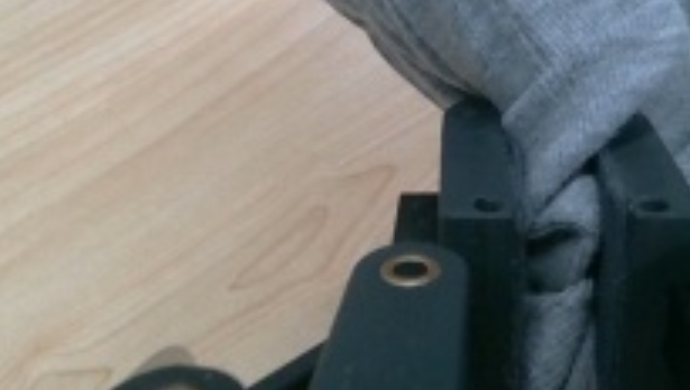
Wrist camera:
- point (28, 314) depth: 23.3 centimetres.
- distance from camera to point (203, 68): 27.5 centimetres.
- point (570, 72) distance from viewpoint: 8.9 centimetres.
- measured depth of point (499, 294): 8.0 centimetres.
